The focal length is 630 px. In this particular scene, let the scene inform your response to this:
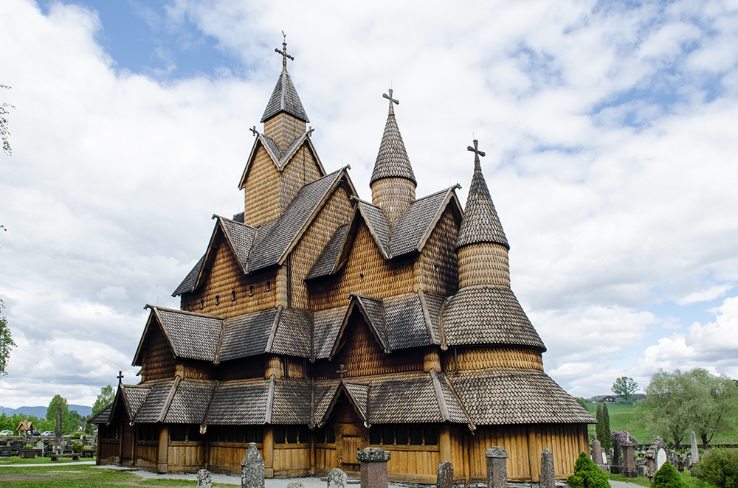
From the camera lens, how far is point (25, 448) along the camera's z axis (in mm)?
36781

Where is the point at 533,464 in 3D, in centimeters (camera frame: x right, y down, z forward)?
(519, 698, 1986)

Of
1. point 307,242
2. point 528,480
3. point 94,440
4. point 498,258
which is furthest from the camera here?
point 94,440

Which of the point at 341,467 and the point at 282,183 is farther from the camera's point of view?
the point at 282,183

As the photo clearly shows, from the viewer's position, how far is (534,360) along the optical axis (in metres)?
22.2

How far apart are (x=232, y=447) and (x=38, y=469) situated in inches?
334

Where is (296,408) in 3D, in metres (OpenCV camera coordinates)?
(-2.76, 6.26, 23.88)

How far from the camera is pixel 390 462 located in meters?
21.3

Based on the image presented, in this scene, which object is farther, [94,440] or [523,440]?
[94,440]

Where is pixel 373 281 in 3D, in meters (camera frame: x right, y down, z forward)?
(0.19, 1.50, 25.31)

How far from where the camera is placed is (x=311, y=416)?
2406cm

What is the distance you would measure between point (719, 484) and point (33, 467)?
25913 mm

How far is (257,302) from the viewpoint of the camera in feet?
89.4

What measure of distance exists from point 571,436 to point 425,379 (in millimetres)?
5187

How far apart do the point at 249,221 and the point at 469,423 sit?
1662 centimetres

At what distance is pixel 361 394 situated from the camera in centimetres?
2236

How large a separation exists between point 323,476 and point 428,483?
4.98 m

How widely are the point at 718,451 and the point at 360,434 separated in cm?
1119

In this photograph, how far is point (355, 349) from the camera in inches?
961

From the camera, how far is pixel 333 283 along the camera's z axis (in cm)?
2678

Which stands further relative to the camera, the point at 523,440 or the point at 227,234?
the point at 227,234

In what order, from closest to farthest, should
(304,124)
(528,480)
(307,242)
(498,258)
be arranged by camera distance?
1. (528,480)
2. (498,258)
3. (307,242)
4. (304,124)

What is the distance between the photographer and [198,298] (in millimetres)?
30781
